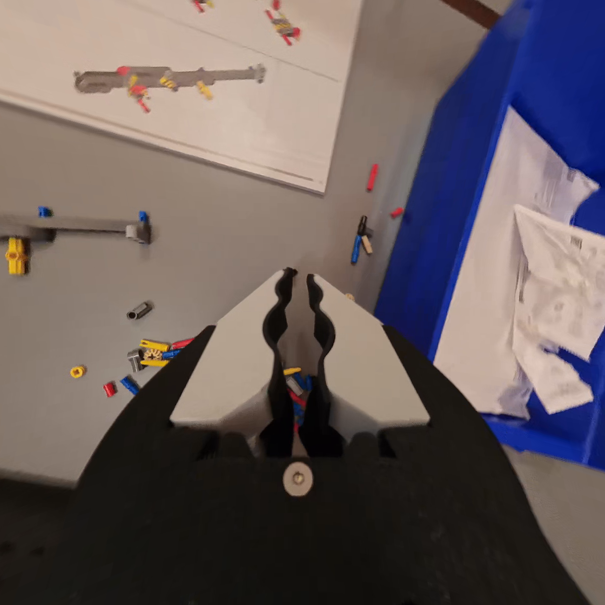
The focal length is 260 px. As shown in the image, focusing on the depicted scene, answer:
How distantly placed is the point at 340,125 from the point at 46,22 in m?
0.222

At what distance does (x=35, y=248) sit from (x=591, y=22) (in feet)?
1.328

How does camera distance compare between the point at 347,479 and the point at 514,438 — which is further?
the point at 514,438

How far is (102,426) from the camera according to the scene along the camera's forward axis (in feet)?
0.634

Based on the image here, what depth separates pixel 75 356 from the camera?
0.623 ft

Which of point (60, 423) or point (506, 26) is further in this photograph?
point (60, 423)

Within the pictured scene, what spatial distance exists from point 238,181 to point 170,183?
0.052 meters

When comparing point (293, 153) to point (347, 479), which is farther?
point (293, 153)

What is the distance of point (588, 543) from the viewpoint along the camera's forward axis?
0.909 feet

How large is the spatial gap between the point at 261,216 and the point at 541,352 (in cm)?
25.4

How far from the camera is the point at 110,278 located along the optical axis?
19.4cm

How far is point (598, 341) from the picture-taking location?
0.724 ft

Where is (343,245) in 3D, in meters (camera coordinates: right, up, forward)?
(0.037, 0.051, 0.227)

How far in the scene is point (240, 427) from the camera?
66mm

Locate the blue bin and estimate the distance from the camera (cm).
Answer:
(427,261), 16.3 cm

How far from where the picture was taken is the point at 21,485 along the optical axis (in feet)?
0.588

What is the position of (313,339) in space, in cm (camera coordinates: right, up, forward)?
(1.0, -3.1, 22.3)

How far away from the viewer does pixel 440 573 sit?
0.039 metres
